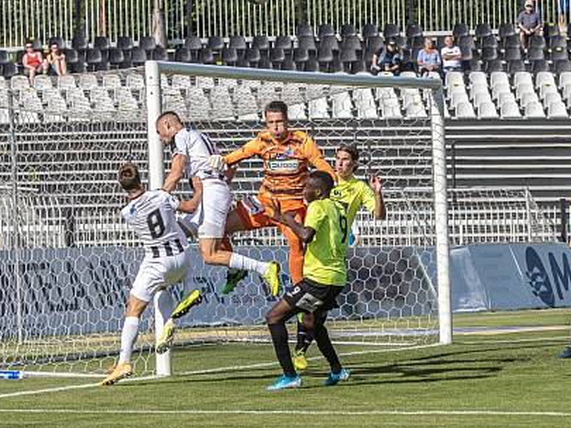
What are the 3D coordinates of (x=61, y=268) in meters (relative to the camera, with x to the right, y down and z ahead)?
(-2.87, 0.69, 23.89)

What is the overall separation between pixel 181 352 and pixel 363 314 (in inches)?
323

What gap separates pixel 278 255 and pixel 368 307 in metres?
1.59

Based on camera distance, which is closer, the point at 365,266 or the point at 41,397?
the point at 41,397

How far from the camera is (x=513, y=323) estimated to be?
26.1 metres

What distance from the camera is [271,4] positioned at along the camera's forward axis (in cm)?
5019

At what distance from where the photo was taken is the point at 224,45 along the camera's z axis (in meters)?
46.6

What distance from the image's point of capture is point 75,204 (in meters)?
24.6

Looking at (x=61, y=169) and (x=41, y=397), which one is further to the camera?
(x=61, y=169)

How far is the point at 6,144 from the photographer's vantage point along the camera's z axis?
25.0 metres

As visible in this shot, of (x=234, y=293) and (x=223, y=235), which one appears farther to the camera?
(x=234, y=293)

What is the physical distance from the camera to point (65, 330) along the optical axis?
2348cm

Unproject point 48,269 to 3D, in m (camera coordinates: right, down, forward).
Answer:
(-2.98, 0.70, 23.51)

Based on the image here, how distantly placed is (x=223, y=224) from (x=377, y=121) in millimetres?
13398

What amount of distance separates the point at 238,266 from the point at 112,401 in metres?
2.45

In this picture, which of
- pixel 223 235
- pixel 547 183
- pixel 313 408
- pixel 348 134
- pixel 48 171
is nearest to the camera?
pixel 313 408

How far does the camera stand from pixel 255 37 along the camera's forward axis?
4646cm

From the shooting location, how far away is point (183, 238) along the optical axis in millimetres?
15819

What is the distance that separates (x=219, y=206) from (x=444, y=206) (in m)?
4.59

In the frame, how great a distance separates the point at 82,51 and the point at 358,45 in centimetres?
685

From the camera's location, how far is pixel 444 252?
2040cm

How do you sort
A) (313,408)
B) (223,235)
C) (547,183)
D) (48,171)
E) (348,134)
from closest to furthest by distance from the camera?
(313,408) < (223,235) < (48,171) < (348,134) < (547,183)

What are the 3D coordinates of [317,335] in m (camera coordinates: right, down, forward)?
(0.26, 0.99, 15.12)
